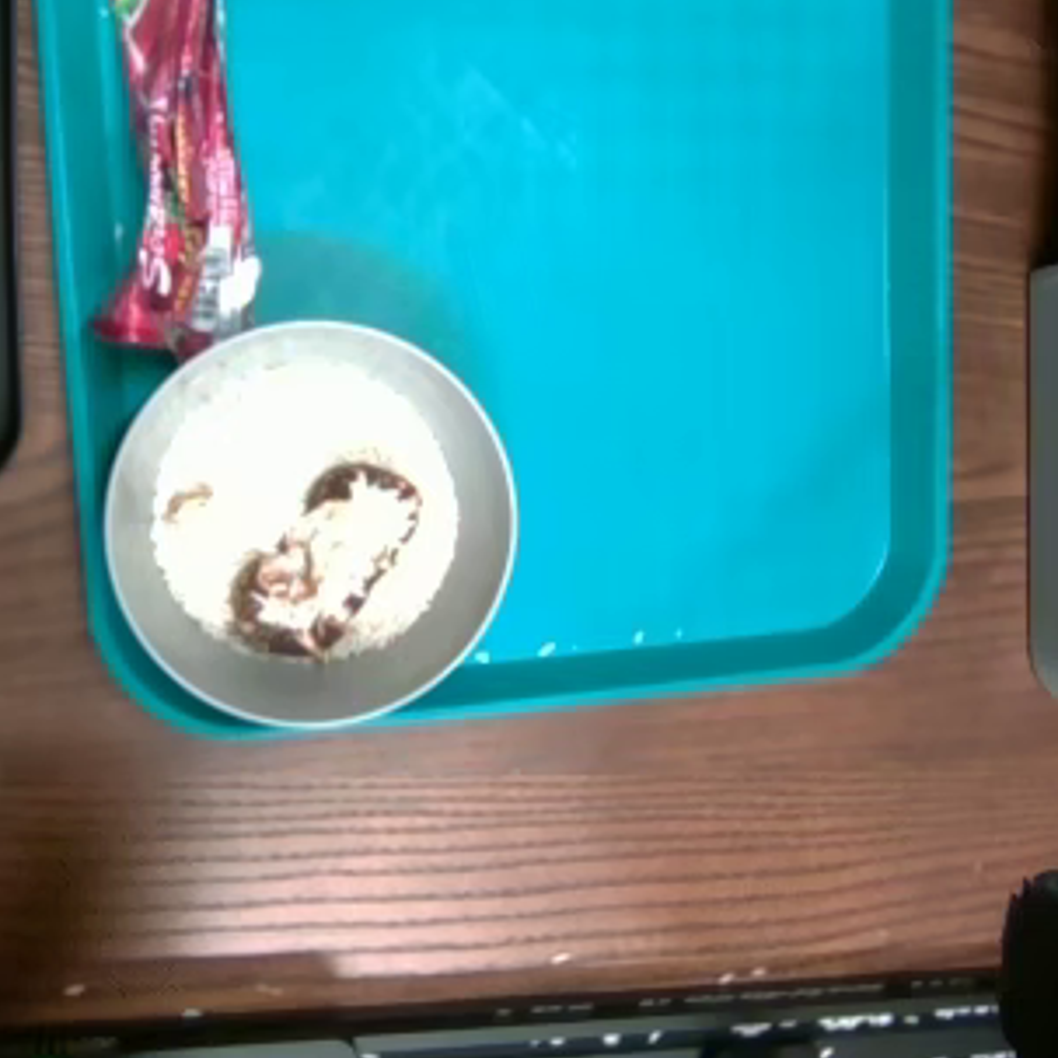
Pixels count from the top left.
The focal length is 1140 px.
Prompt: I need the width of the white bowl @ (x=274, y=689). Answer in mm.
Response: 124 mm

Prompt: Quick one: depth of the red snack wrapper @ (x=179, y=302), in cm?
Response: 33 cm

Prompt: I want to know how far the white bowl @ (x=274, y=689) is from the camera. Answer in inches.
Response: 14 in

